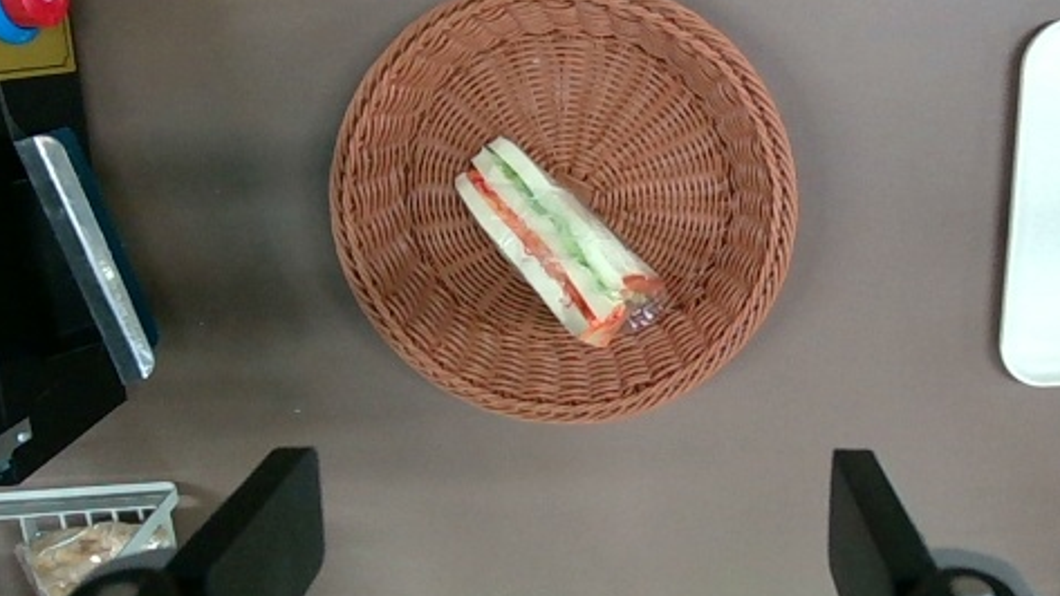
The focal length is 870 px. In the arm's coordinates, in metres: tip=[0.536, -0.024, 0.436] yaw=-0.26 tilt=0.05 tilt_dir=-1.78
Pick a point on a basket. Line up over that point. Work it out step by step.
Basket: pixel (608, 81)
Where the gripper would land: (622, 128)
Error right in the image ≈ -0.008 m
Error up in the image ≈ 0.031 m
Image right, in the arm's axes = (cos(yaw), sin(yaw)) = (cos(-0.26), sin(-0.26)) = (0.966, -0.257)
Image up, in the arm's axes = (-sin(yaw), cos(yaw)) = (0.257, 0.966)
Move = error right × image right + error up × image up = -0.008 × (0.966, -0.257) + 0.031 × (0.257, 0.966) = (0.000, 0.032) m
New position = tip + move = (0.536, -0.024) + (0.000, 0.032) = (0.536, 0.008) m
Distance to move = √(0.000² + 0.032²) = 0.032 m
Lined up before moving (within 0.02 m)? 0.032 ≥ 0.02, so no
